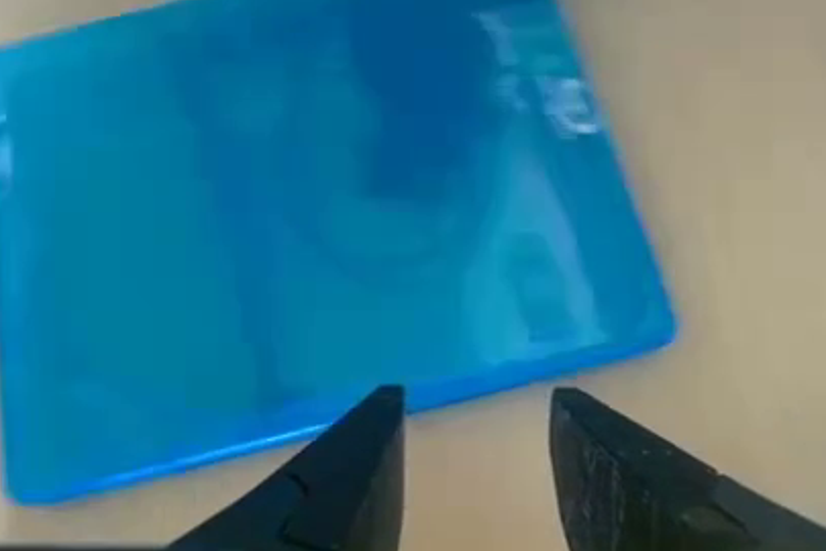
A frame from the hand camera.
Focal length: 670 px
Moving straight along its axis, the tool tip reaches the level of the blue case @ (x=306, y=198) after 7.6 centimetres.
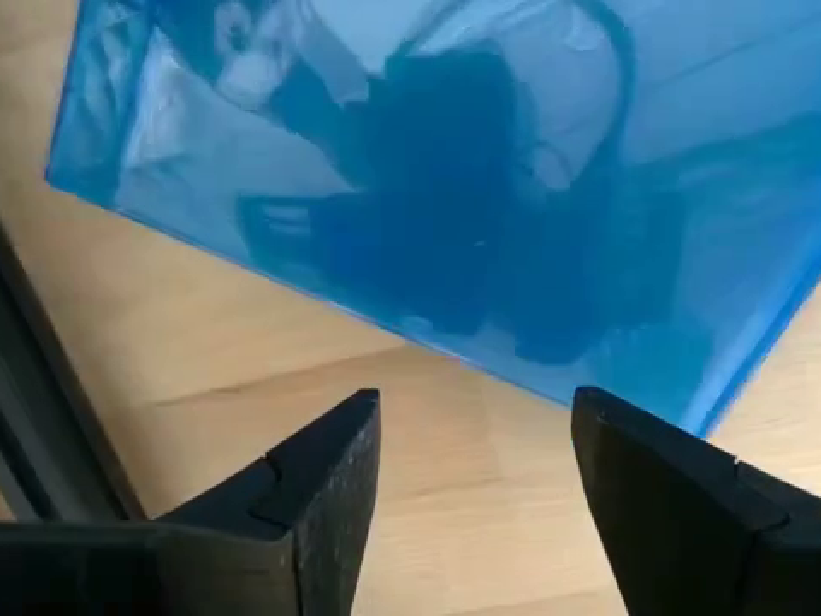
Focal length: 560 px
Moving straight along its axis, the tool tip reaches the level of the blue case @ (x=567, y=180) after 4.4 centimetres.
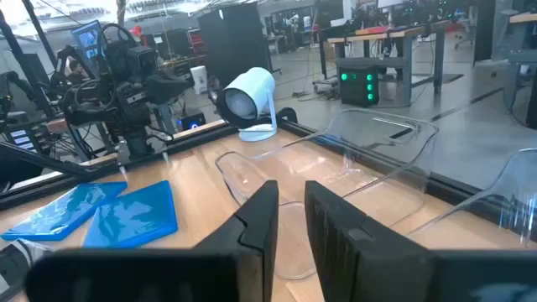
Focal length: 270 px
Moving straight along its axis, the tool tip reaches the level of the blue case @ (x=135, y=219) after 28.2 centimetres.
